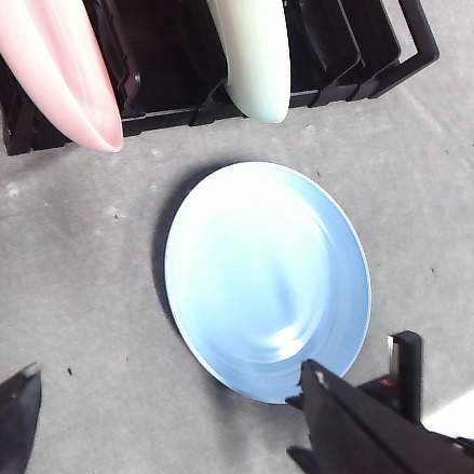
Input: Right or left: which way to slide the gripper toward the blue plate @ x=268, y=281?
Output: Right.
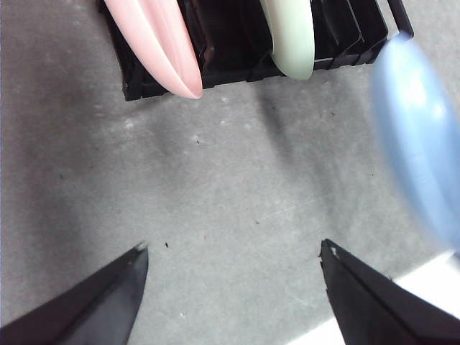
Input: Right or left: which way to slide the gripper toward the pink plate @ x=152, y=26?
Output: Left.
